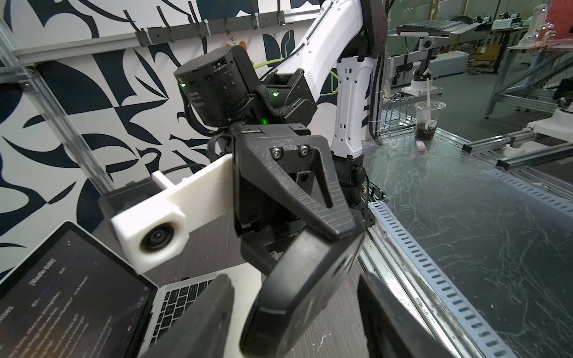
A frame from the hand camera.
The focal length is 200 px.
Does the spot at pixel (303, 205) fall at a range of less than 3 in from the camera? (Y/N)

N.

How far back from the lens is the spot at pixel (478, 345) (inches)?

Looks like 11.2 in.

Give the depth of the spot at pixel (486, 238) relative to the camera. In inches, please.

It's about 16.2 in away.

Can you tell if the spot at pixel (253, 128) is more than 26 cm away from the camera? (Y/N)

N.

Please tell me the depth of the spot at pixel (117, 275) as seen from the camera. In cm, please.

Looks like 34.8 cm.

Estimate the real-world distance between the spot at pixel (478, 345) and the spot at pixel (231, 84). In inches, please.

Roughly 18.1 in in a straight line.

